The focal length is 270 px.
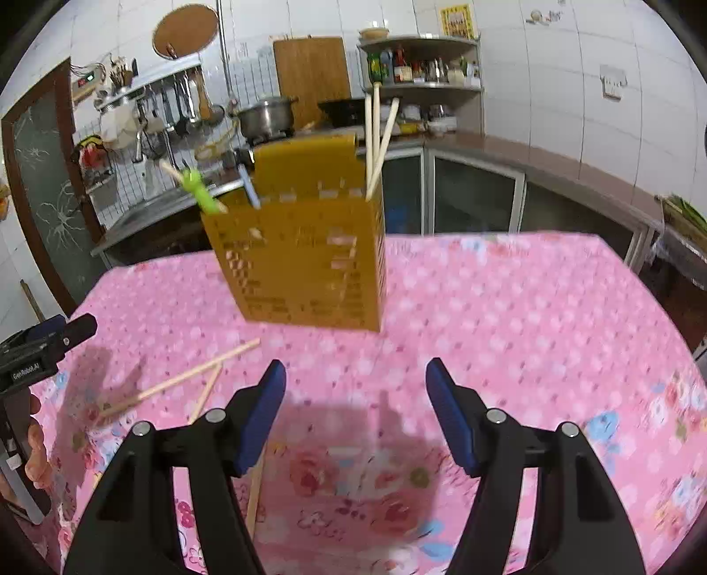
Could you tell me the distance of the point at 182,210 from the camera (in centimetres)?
86.4

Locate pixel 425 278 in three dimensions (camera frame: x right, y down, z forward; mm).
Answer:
(82, -14, 309)

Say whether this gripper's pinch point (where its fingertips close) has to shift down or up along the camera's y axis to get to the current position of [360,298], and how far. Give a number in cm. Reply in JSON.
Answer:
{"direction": "up", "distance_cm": 3.0}

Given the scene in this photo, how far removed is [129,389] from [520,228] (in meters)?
1.216

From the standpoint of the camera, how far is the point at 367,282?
8.78 inches

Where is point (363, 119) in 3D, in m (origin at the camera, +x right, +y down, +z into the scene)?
(0.046, -0.836, 1.141)

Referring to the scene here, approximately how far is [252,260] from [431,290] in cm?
18.9

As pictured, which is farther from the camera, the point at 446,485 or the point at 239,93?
the point at 239,93

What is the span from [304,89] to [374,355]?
5.182ft

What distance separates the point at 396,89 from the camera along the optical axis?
4.534ft

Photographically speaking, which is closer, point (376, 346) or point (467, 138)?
point (376, 346)

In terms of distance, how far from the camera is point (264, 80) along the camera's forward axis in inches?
43.41

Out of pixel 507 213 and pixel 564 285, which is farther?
pixel 507 213

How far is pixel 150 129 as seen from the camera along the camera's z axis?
30.85 inches

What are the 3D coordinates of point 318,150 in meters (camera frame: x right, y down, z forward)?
(-0.033, -0.132, 0.230)

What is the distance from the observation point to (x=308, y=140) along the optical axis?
232mm

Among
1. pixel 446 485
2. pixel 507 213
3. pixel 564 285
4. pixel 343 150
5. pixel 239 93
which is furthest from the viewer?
pixel 239 93

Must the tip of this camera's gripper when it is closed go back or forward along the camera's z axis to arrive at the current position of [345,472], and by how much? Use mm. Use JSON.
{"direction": "forward", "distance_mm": 26}

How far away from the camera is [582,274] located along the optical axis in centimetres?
28.2

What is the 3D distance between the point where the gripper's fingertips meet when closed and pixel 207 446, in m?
0.082

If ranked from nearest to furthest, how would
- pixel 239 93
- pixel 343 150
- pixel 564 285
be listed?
pixel 343 150 → pixel 564 285 → pixel 239 93

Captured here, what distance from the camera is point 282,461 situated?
0.536 ft

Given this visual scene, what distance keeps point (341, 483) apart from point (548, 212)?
1.053 metres

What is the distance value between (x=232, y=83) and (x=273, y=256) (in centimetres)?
145.7

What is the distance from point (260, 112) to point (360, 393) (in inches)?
45.35

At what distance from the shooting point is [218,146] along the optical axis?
1.159 metres

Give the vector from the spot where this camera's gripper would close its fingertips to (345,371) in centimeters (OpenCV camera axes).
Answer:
(-0.9, 3.2, 9.4)
